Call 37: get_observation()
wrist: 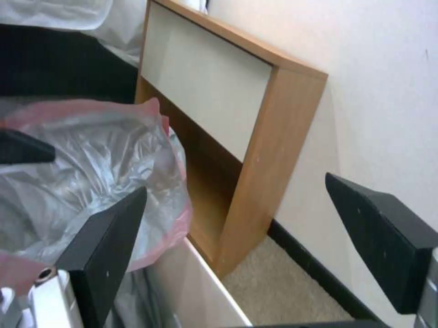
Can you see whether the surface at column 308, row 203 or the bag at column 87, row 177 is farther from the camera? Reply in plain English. The surface at column 308, row 203 is deeper.
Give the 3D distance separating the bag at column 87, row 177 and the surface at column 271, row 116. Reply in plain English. It's about 31.1 cm.
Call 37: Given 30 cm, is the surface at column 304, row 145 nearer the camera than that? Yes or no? No.
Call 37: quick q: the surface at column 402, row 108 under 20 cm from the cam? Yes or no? No.
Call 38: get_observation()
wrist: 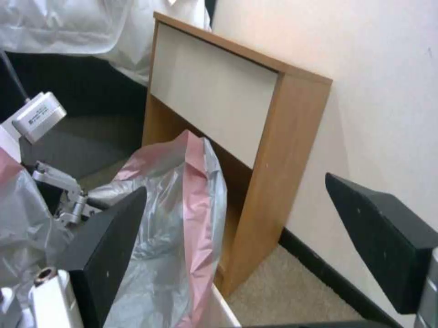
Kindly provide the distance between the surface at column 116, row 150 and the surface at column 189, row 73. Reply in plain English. Roughly 43.0 cm.
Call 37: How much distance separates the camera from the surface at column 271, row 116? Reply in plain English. The surface at column 271, row 116 sits about 42.0 cm away.
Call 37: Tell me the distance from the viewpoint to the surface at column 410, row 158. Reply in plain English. I'd say 52.8 cm.
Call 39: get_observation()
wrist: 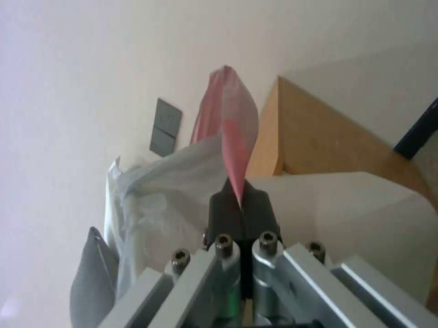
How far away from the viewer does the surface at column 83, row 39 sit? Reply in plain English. The camera is 71.2 cm from the surface at column 83, row 39.
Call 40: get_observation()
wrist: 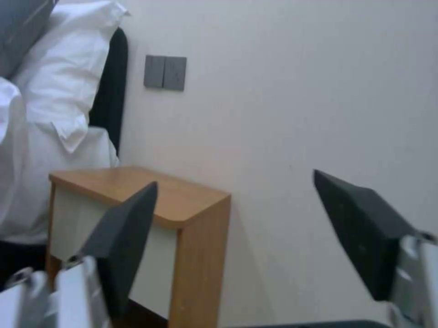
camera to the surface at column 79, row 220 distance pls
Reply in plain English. Maybe 52.8 cm.
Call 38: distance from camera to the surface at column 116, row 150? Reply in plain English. 80.0 cm or so.
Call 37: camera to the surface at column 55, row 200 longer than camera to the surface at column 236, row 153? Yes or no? No.
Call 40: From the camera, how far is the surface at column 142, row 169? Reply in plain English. Somewhere near 82.5 cm.
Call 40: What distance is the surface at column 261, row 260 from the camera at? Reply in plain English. Somewhere near 71.4 cm.
